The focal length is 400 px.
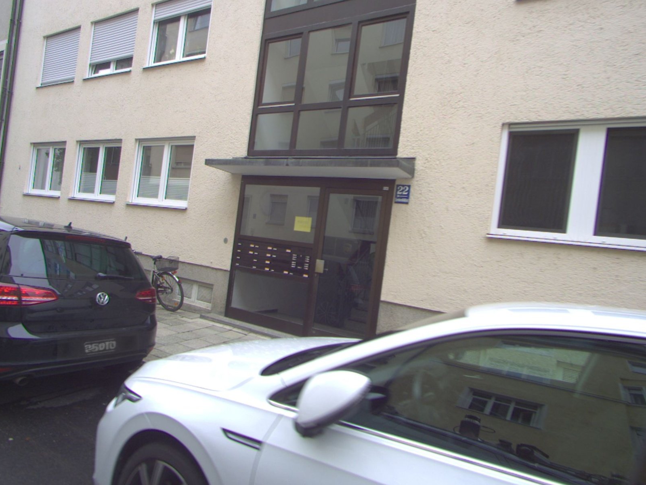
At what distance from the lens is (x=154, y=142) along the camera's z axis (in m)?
8.16

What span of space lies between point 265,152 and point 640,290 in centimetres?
523

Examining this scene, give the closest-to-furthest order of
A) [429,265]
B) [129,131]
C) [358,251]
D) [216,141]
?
[429,265]
[216,141]
[358,251]
[129,131]

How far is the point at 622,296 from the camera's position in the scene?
4178mm

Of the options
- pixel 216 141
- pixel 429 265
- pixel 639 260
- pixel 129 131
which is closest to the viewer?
pixel 639 260

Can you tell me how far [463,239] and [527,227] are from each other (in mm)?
724

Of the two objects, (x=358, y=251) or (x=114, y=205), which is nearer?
(x=358, y=251)

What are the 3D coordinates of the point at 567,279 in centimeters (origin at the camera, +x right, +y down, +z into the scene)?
(269, 39, 444)

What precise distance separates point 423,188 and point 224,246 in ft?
11.6

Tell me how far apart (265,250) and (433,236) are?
266 cm

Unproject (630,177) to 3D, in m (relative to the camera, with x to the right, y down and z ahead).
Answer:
(3.25, -0.66, 4.31)

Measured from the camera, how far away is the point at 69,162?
9.59 meters

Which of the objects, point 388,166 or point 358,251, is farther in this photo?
point 358,251

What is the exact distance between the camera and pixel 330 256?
915cm

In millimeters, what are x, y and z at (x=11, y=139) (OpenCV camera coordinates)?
(-8789, -2786, 11114)

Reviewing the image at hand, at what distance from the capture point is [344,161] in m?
5.15

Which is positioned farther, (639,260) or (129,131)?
(129,131)

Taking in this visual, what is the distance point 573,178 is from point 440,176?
4.75 ft

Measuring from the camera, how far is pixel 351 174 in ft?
18.5

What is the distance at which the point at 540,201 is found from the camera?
4.68 meters

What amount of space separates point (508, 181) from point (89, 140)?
8.98 m

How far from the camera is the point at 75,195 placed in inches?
375

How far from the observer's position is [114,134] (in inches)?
344
